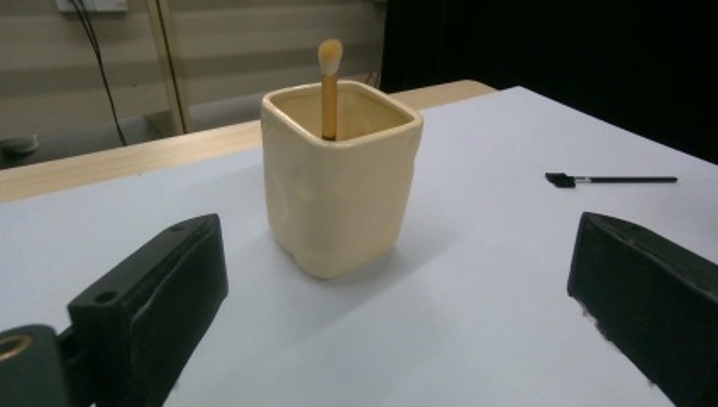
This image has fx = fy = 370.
To fit around the cup near (337, 182), the fingers should spread 9.9 centimetres.
The direct distance between the brush near (331, 46) and the cup near (337, 182) works out to 7.1 centimetres.
Along the camera's viewing axis, the cup near (337, 182) is 20.1 centimetres out.
